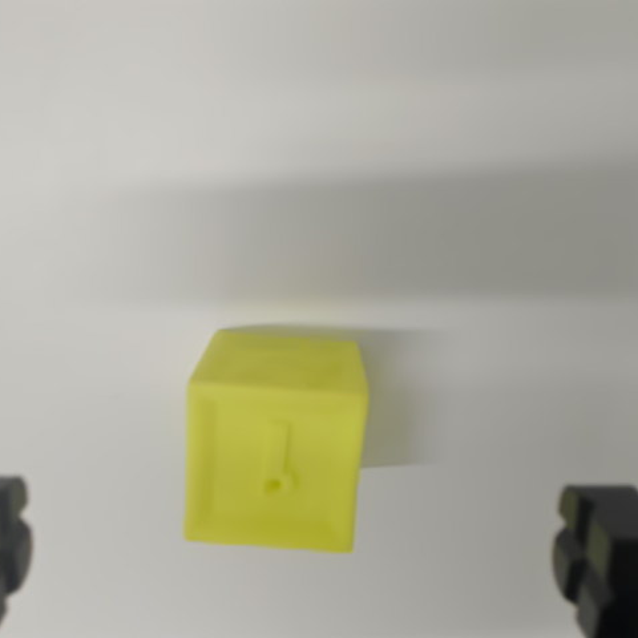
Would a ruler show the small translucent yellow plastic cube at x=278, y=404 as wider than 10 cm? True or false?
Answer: false
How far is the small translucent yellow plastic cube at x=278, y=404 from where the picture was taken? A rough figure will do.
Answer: 20 cm
